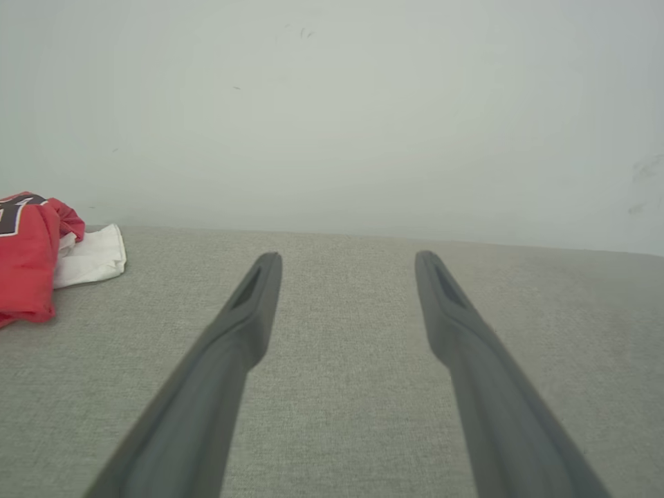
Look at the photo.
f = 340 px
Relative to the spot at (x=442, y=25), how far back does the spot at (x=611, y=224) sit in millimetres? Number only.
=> 191
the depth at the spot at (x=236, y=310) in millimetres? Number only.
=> 84
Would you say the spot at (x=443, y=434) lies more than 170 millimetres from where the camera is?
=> yep
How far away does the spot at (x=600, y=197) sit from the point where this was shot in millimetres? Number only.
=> 670
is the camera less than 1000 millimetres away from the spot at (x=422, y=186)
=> yep
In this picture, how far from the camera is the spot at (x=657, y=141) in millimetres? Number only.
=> 614
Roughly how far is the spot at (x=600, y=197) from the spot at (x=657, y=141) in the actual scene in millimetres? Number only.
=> 153
